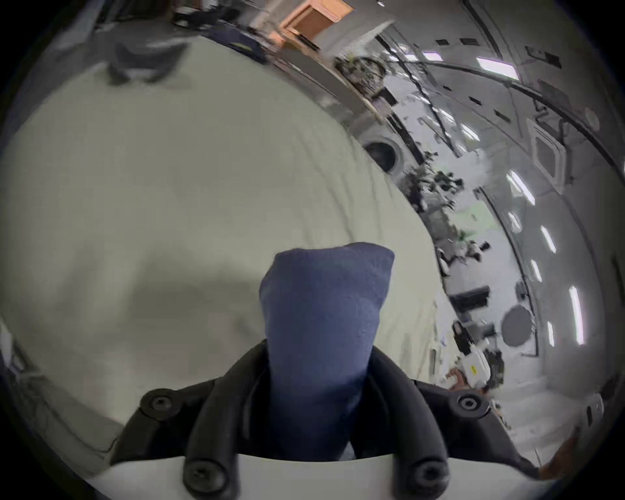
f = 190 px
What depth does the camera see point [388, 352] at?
43.3 centimetres
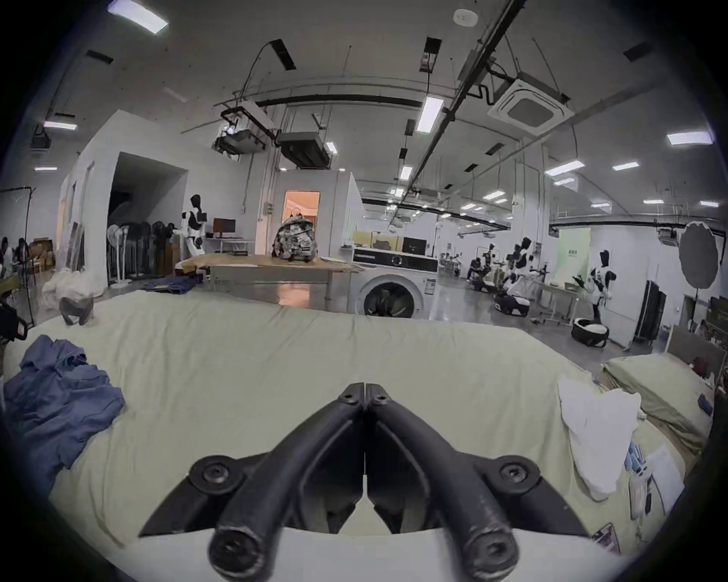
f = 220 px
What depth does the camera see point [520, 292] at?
399.8 centimetres
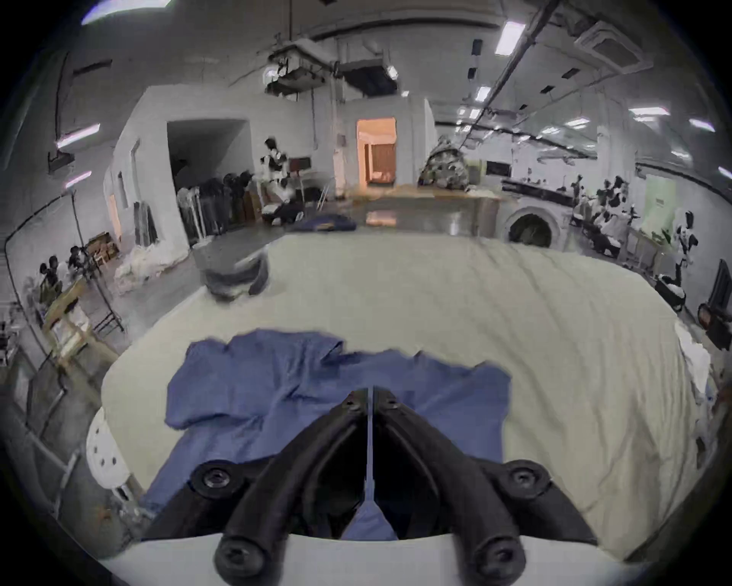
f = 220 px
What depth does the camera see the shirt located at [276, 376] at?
27.7 centimetres
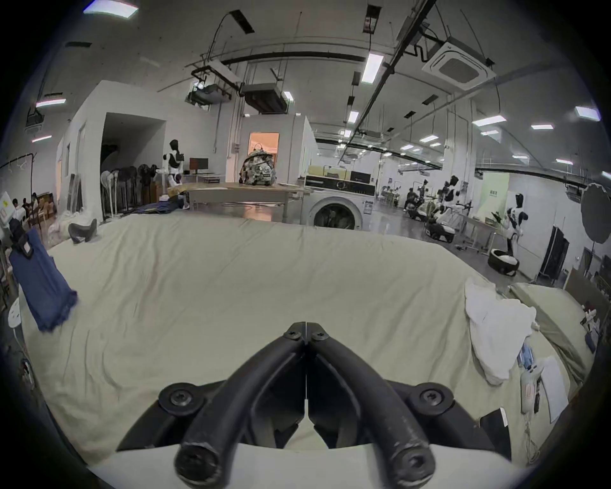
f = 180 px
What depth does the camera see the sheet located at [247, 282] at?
42.0 centimetres
